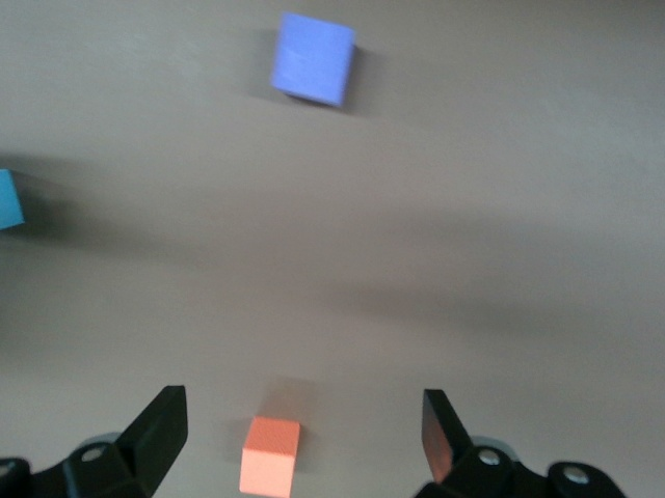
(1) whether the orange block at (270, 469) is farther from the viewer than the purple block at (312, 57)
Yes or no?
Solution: Yes
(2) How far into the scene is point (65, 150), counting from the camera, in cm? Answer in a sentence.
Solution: It's roughly 42.3 centimeters from the lens.
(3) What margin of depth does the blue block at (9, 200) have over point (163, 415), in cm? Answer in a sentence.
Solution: It's 30.0 centimeters deeper.
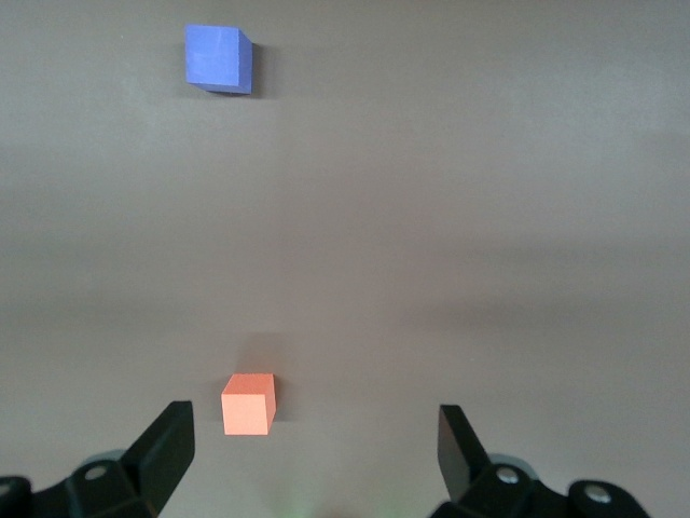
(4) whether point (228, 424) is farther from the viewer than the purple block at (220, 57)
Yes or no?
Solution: Yes
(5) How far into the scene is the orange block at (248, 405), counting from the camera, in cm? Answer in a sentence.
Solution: It's roughly 56.5 centimeters from the lens.
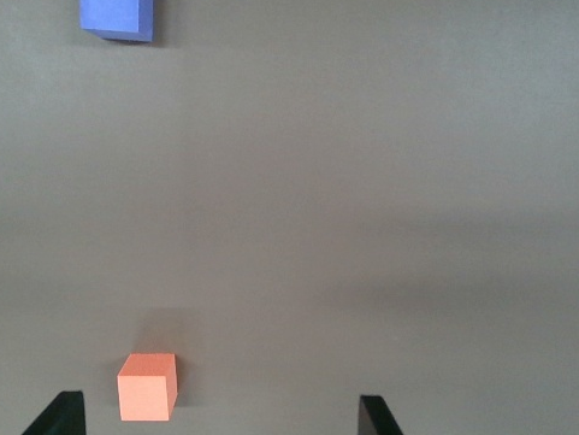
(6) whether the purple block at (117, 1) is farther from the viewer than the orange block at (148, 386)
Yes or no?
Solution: No
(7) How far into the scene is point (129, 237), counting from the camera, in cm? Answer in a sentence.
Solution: It's roughly 56.6 centimeters from the lens.
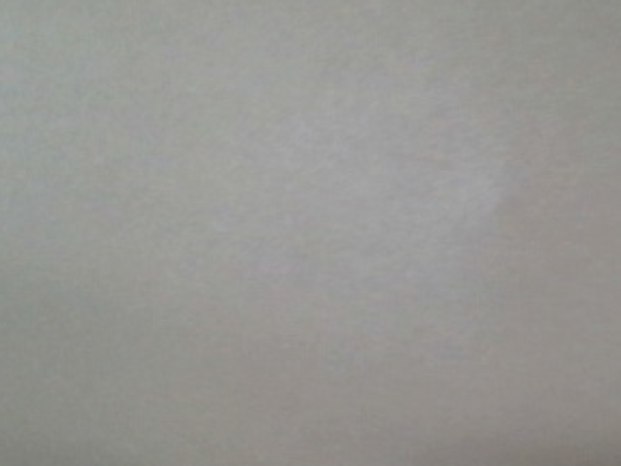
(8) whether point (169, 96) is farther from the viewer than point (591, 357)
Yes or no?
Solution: Yes
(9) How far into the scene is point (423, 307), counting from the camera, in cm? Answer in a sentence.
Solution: It's roughly 24.3 centimeters from the lens.
